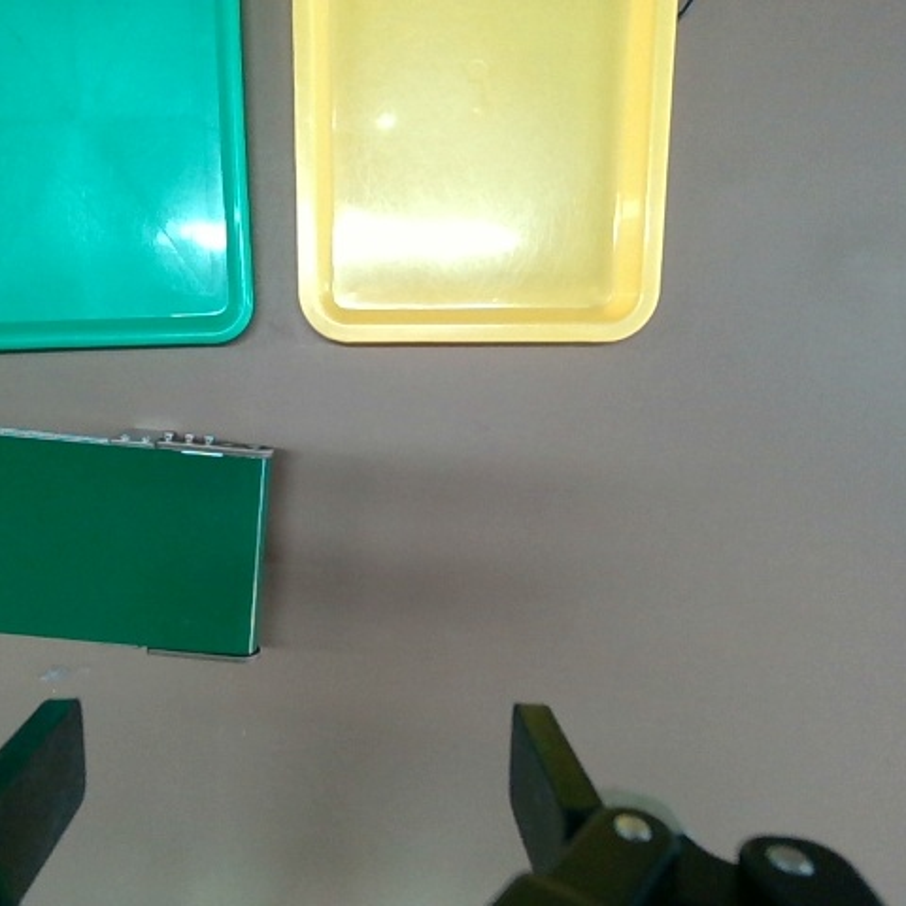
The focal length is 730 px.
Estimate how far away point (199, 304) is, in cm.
56.2
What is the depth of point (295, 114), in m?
0.523
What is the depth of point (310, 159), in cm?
52.7
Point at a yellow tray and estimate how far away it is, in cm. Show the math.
Pixel: (484, 140)
Endpoints: (299, 171), (665, 171)
Span in pixels = 665 - 299 = 366 px
Real span ≈ 26.3 cm
Distance = focal length · real span / span in pixels = 730 · 26.3 / 366 = 52.5 cm
